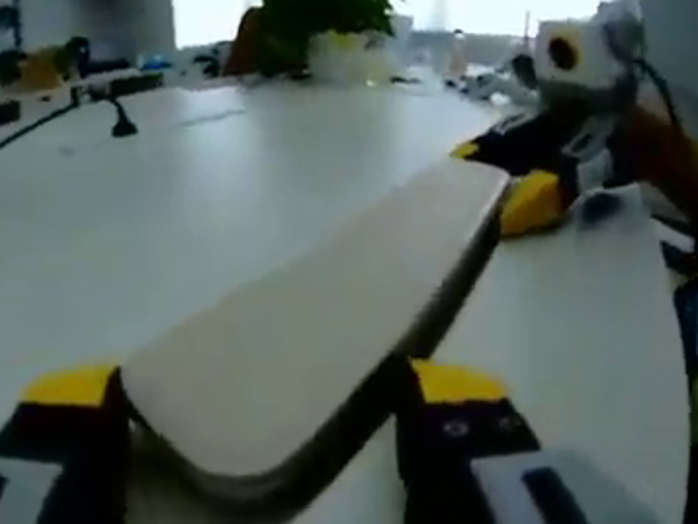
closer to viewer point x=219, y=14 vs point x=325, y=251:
point x=325, y=251
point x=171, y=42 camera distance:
354.1 cm
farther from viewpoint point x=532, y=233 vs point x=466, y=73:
point x=466, y=73
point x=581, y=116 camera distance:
25.9 cm
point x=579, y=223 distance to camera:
24.5 cm
